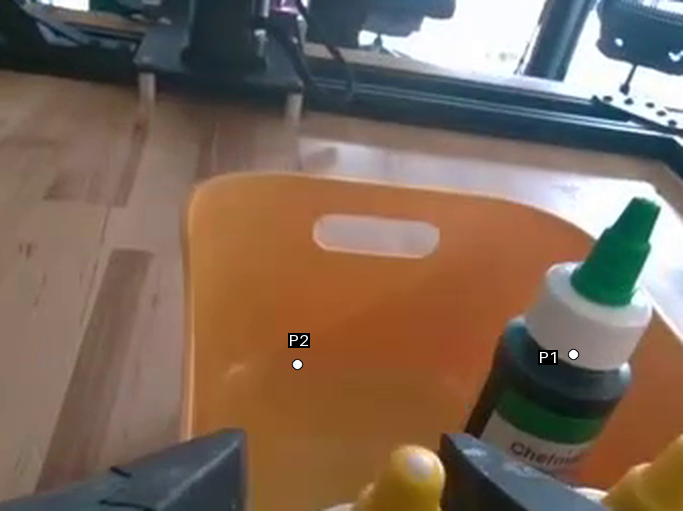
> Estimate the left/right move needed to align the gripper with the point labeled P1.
Roughly 59 mm to the right for the point labeled P1.
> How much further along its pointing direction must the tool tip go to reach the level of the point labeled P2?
155 mm from the fingertips.
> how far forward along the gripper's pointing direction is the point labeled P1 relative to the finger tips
The point labeled P1: 57 mm.
